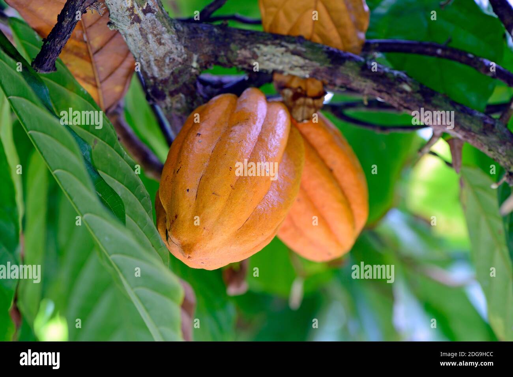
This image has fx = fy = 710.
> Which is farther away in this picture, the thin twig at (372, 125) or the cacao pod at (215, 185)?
The thin twig.
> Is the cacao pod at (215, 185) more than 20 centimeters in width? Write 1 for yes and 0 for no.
0
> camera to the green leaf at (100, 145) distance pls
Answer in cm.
48.0 centimeters.
